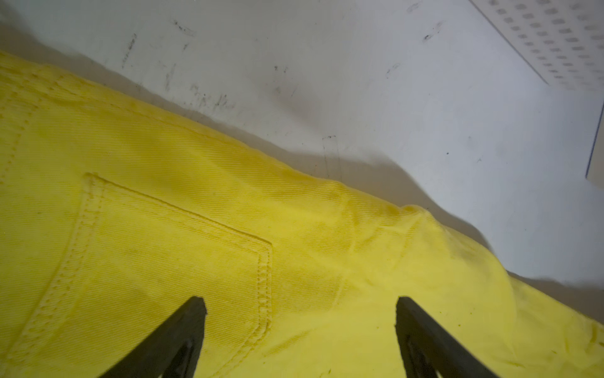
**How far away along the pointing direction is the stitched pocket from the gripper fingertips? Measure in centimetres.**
about 4.3 centimetres

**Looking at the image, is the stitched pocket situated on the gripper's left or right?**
left

